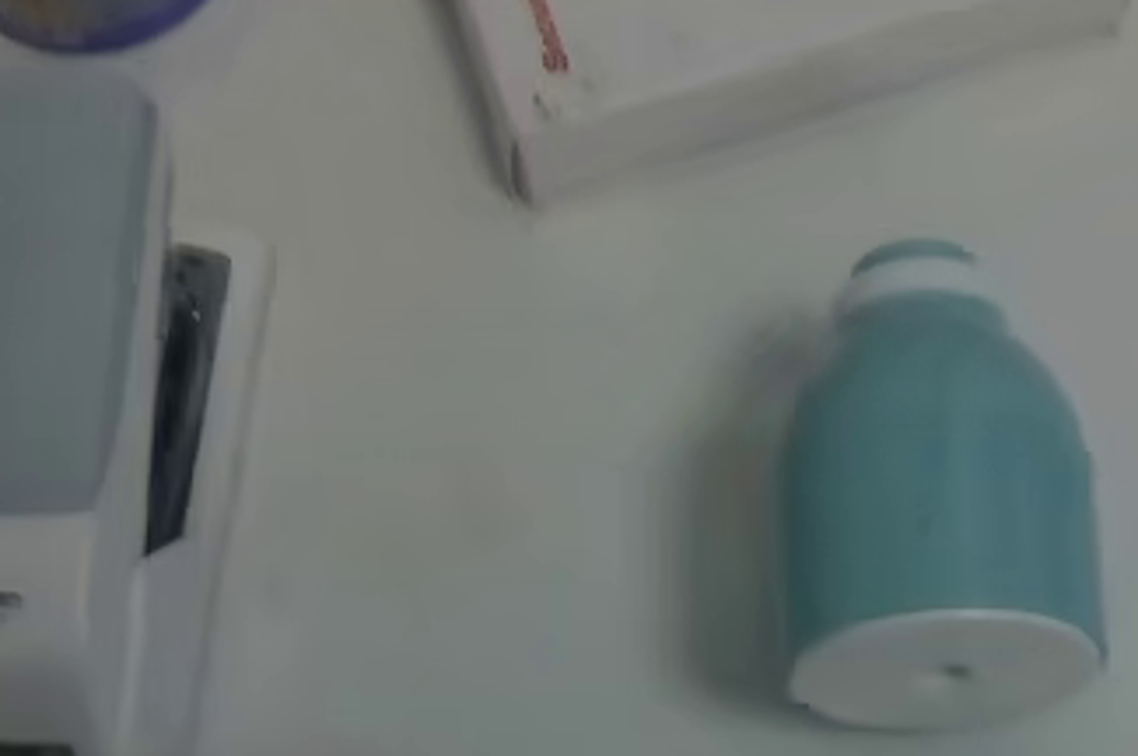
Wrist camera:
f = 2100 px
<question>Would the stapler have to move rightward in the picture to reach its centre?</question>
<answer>Yes</answer>
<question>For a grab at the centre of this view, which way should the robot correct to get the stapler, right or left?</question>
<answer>Left</answer>
